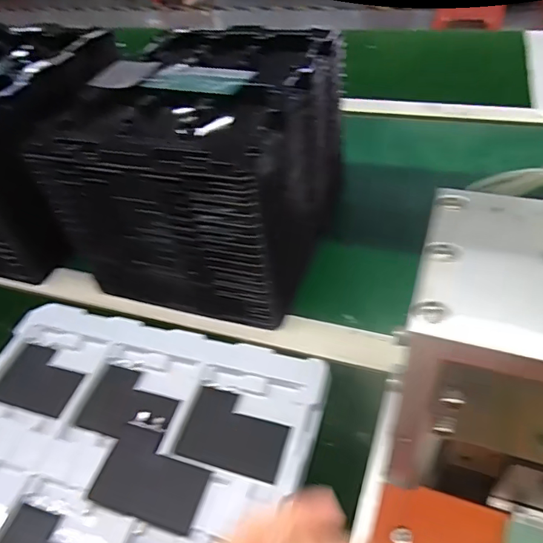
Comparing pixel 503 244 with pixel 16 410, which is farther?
pixel 16 410

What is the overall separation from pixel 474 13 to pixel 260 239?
8.303ft

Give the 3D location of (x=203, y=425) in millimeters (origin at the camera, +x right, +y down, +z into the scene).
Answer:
(-58, 131, 399)

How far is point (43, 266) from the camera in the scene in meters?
0.539

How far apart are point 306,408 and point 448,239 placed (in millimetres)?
242

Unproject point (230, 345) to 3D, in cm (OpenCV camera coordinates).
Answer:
(-3.8, 6.9, 43.5)

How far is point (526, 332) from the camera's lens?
5.99 inches

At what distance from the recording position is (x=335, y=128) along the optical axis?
534mm

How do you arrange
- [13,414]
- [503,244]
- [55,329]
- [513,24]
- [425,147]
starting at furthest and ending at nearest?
[513,24]
[425,147]
[55,329]
[13,414]
[503,244]

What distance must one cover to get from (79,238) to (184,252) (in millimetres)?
124

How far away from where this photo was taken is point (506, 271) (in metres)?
0.169

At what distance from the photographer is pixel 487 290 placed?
0.164 metres

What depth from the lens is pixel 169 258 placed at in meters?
0.434

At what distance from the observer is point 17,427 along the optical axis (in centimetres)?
40.5

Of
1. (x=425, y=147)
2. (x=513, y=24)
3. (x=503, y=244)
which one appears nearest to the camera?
(x=503, y=244)

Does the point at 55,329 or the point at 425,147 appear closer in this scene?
the point at 55,329

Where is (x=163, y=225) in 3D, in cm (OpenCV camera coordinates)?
(-9.6, -4.1, 41.2)

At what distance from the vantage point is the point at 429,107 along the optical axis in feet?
2.213

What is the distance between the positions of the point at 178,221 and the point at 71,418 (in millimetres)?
195

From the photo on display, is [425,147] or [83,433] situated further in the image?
[425,147]

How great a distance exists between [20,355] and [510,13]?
9.090 feet

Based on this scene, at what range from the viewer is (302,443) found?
1.212 ft

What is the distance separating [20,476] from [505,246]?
39.6 centimetres
